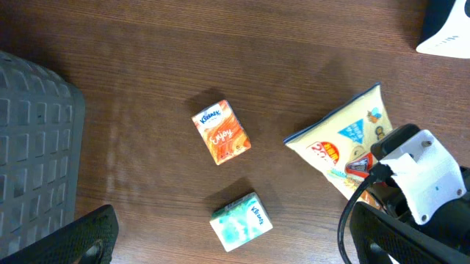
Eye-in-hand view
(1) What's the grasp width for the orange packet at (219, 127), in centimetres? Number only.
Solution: 5.2
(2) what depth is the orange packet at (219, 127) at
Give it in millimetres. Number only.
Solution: 320
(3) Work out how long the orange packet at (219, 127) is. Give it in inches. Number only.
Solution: 2.9
